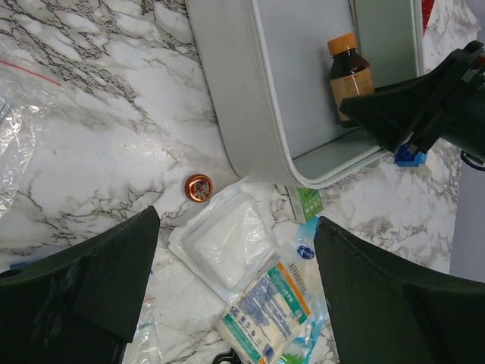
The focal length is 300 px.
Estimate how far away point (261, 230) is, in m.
0.300
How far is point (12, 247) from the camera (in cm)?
19.5
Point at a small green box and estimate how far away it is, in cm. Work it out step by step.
Location: (305, 200)
Edge pixels: (291, 206), (321, 198)
Size in the image = √((321 − 291)² + (206 − 198)²) = 31 px
Real size ≈ 3.7 cm
Depth = focal length × real size / size in the image = 300 × 3.7 / 31 = 35.8 cm
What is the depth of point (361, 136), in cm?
36.1
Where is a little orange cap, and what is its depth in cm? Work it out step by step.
Location: (345, 42)
Edge pixels: (329, 48), (355, 39)
Size in the image = √((355 − 329)² + (48 − 39)²) = 28 px
Real size ≈ 2.9 cm
Depth = focal length × real size / size in the image = 300 × 2.9 / 28 = 31.1 cm
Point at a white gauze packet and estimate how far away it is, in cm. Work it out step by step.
Location: (228, 242)
Edge pixels: (196, 273), (258, 211)
Size in the image = √((258 − 196)² + (273 − 211)²) = 88 px
Real size ≈ 8.4 cm
Depth = focal length × real size / size in the image = 300 × 8.4 / 88 = 28.6 cm
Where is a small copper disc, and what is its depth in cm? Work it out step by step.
Location: (199, 187)
Edge pixels: (198, 174), (198, 202)
Size in the image = 202 − 174 = 28 px
Real size ≈ 2.5 cm
Depth = focal length × real size / size in the image = 300 × 2.5 / 28 = 26.8 cm
